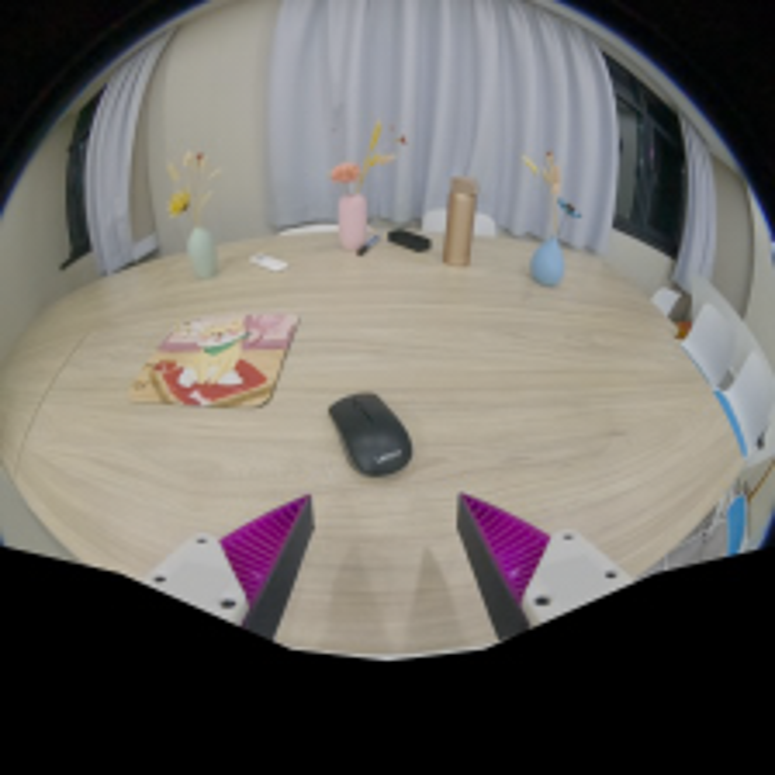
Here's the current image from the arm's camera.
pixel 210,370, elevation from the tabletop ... 0.0 centimeters
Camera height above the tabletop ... 25.4 centimeters
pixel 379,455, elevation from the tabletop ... 2.5 centimeters
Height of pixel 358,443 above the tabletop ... 2.6 centimeters
